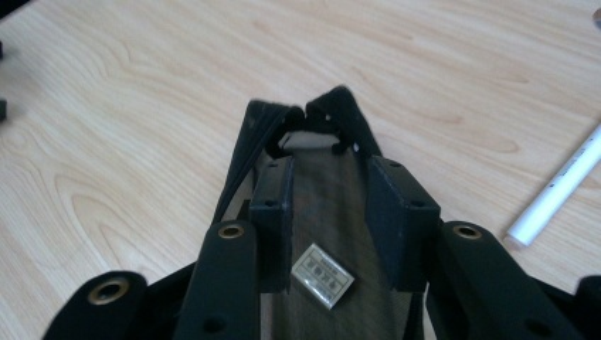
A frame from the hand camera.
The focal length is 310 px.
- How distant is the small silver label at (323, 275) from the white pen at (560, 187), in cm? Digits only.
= 15.7
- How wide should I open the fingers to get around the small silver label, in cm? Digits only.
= 3.2
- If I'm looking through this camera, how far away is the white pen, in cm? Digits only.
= 19.0
